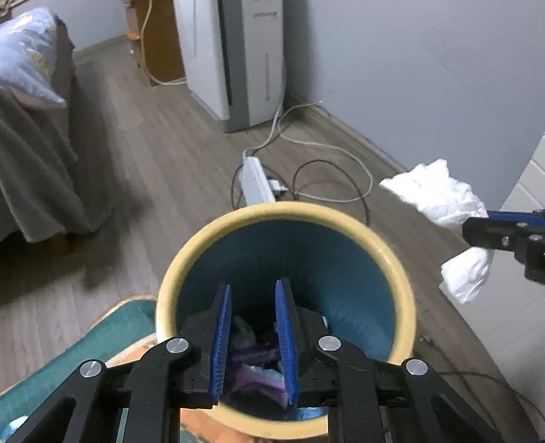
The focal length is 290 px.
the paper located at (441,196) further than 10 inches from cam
no
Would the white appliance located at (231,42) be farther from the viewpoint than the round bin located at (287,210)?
yes
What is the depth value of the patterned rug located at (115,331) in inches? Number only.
10.1
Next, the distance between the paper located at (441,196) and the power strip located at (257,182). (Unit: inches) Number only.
20.8
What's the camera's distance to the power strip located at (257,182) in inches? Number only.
26.1
